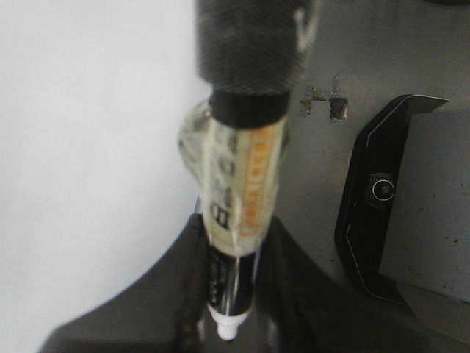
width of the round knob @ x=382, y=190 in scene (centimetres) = 4.8
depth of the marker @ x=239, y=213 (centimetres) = 9.5
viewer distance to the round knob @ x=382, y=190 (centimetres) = 84.2
